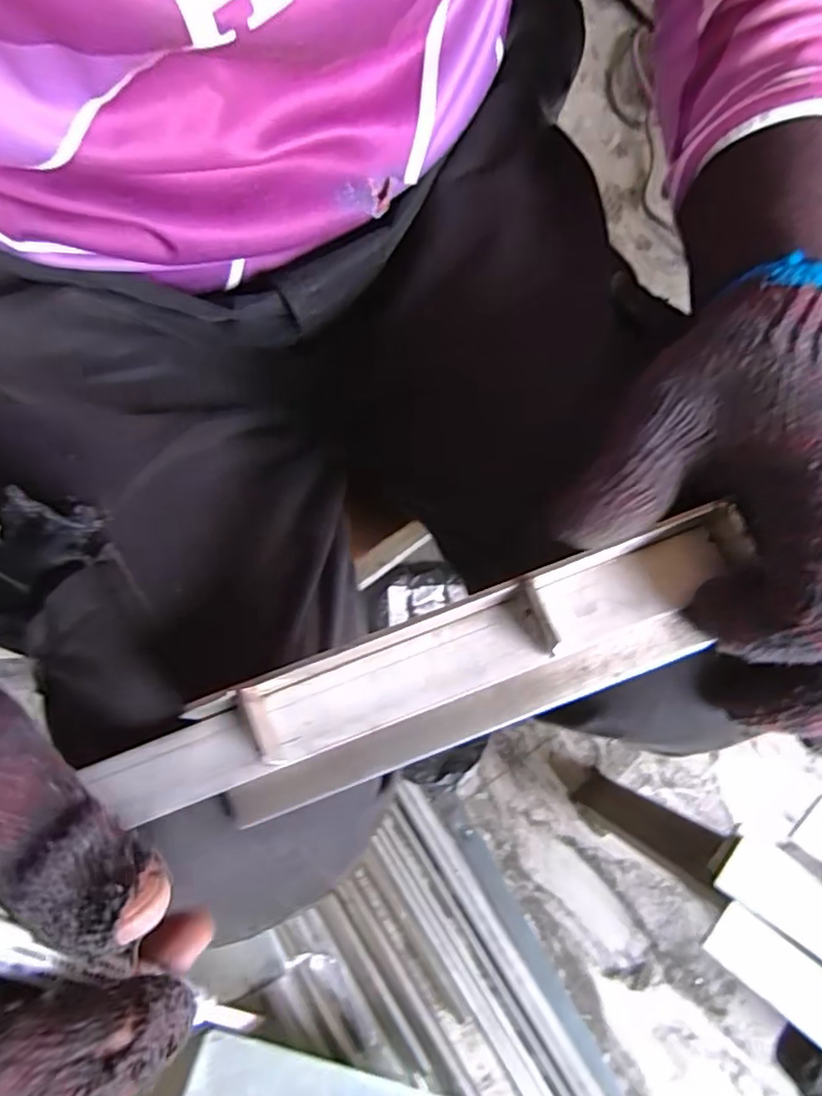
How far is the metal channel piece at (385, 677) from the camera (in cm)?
21.1
